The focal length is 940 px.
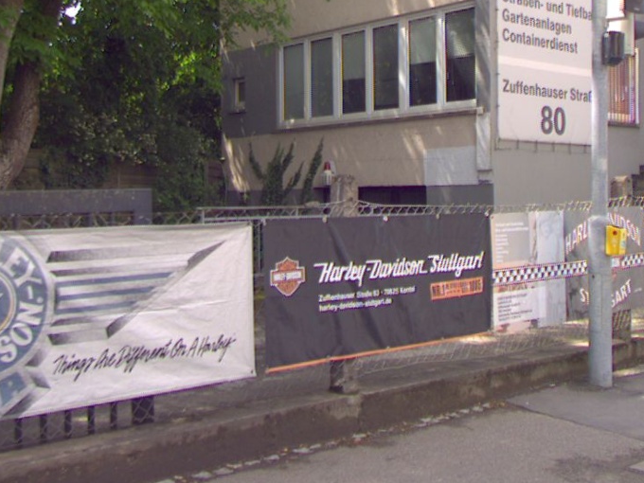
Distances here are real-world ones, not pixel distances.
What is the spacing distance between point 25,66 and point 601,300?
10.2 metres

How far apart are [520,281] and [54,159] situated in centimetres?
1113

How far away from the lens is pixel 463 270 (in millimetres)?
6252

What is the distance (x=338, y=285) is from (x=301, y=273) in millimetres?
279

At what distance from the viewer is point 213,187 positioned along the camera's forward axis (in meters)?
19.3

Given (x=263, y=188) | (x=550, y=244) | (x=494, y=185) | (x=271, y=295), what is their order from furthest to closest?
1. (x=263, y=188)
2. (x=494, y=185)
3. (x=550, y=244)
4. (x=271, y=295)

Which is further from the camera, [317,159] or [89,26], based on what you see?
[317,159]

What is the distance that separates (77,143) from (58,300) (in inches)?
489

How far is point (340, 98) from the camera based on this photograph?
58.2 feet

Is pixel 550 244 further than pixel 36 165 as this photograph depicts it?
No

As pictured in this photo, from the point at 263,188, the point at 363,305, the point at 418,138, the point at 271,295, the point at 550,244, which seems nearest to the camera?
the point at 271,295

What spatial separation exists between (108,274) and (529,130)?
474 inches

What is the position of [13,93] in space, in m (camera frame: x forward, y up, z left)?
(13.88, 2.15, 4.66)

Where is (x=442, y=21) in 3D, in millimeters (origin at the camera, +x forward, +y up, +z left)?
(15762, 3565, -2031)

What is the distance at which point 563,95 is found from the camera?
16.2 m

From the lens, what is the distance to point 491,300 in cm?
641

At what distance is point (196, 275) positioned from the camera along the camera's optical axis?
15.8ft

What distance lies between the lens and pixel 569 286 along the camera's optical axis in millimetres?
7051

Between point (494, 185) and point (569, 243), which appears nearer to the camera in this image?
point (569, 243)

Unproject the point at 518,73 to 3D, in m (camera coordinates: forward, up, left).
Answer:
(15.31, 2.63, -3.17)

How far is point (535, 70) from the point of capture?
15.6 meters

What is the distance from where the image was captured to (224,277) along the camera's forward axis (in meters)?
4.91

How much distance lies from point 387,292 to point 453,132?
1016cm
